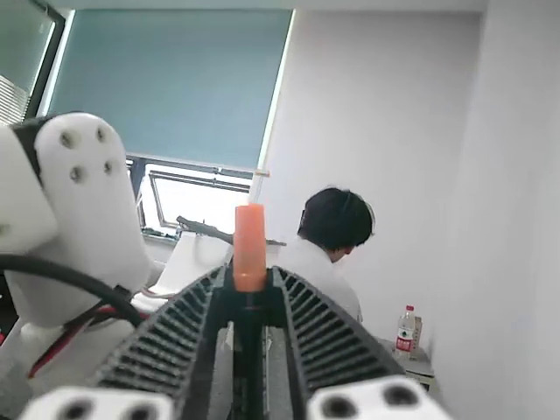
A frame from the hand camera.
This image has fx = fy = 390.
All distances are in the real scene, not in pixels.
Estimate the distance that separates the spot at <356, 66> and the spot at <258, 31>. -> The Euclidean distance from the spot at <356, 66> to the spot at <258, 31> measures 0.63 m.
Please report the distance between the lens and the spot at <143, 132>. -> The spot at <143, 132> is at a depth of 2.38 m.
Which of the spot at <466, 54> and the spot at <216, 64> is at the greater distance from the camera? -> Between the spot at <466, 54> and the spot at <216, 64>, the greater distance from the camera belongs to the spot at <216, 64>.
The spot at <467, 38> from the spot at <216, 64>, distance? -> As the crow flies, the spot at <467, 38> to the spot at <216, 64> is 1.35 m.
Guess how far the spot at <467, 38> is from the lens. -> The spot at <467, 38> appears at a camera distance of 1.87 m.
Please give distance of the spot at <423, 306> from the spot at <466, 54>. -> The straight-line distance between the spot at <423, 306> and the spot at <466, 54> is 1.19 m.
